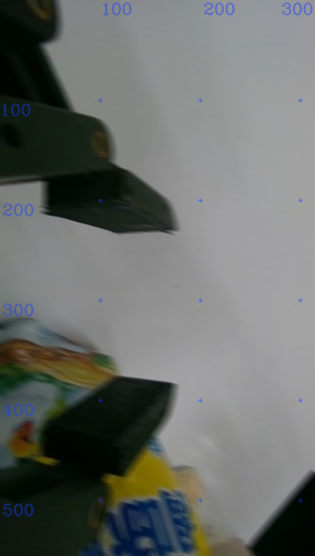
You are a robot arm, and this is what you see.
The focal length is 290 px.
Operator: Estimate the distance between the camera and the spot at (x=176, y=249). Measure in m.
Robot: 0.215
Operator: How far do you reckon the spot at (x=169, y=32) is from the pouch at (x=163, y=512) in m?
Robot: 0.239
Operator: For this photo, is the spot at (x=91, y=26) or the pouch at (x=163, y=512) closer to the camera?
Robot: pouch at (x=163, y=512)
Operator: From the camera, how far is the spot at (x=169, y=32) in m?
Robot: 0.163
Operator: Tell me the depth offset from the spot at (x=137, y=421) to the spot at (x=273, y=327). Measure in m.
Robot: 0.228
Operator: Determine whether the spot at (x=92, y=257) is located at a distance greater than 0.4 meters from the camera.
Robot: no
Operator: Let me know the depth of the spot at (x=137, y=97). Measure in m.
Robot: 0.166
